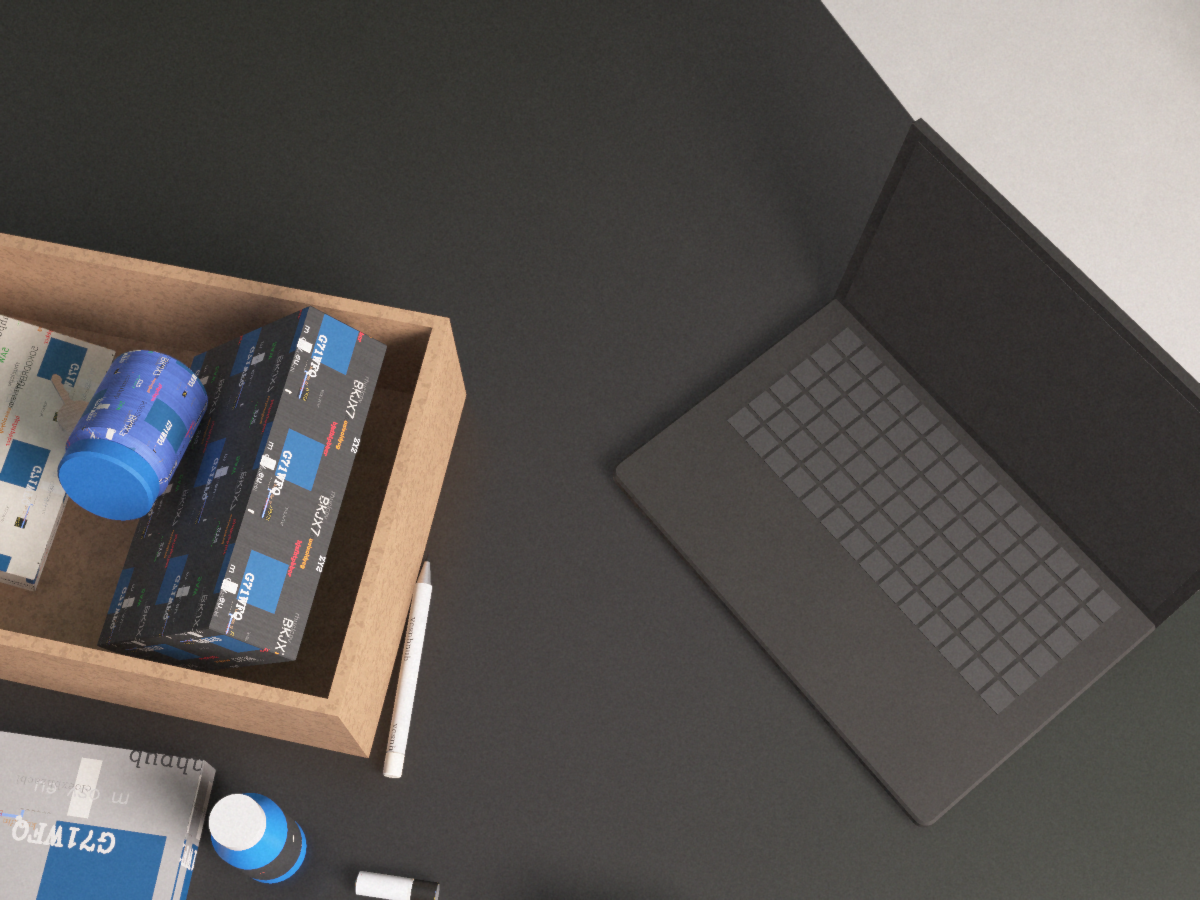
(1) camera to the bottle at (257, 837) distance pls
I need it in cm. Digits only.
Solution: 95
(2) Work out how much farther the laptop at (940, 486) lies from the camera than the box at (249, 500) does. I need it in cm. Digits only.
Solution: 15
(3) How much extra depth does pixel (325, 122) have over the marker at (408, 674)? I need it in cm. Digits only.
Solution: 17
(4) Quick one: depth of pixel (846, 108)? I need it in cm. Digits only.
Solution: 124
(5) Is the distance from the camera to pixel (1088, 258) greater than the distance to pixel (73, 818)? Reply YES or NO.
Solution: YES
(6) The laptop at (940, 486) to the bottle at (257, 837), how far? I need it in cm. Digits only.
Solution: 50
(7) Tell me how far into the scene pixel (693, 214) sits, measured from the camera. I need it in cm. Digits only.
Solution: 121
